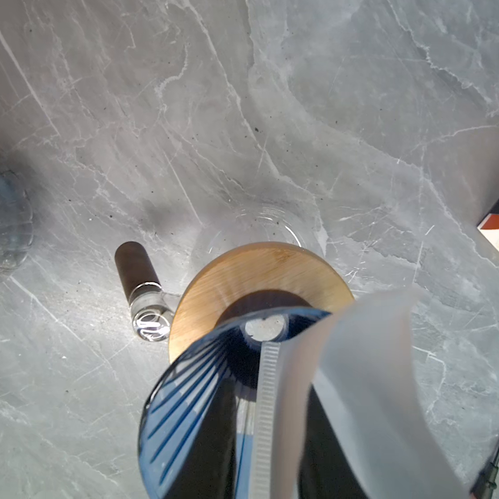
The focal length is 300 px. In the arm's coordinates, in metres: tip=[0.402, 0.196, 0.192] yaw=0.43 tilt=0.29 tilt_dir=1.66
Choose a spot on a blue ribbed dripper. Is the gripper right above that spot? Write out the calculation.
Blue ribbed dripper: at (177, 409)
Going straight down, the gripper lands at: (256, 311)
Offset right in the image ≈ -0.030 m
Offset up in the image ≈ -0.012 m
Image right, in the arm's axes = (cos(yaw), sin(yaw)) = (cos(0.43), sin(0.43)) = (0.909, 0.417)
Image up, in the arm's axes = (-sin(yaw), cos(yaw)) = (-0.417, 0.909)
Move = offset right * image right + offset up * image up = -0.030 * (0.909, 0.417) + (-0.012) * (-0.417, 0.909) = (-0.022, -0.023) m
New position = tip + move = (0.402, 0.196) + (-0.022, -0.023) = (0.380, 0.173) m
Length of the move = sqrt((-0.022)^2 + (-0.023)^2) = 0.032 m
Lined up (within 0.02 m)? 0.032 >= 0.02, so no
